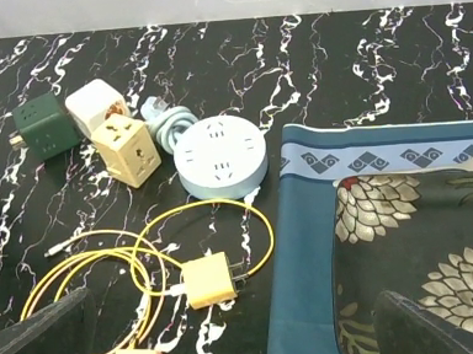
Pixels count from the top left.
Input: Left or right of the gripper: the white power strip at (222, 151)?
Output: left
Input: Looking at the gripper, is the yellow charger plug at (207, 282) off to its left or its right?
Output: left
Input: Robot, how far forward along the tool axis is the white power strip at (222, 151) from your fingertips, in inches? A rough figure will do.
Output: 13 in
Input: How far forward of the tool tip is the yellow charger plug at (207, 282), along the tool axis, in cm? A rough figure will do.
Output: 17 cm
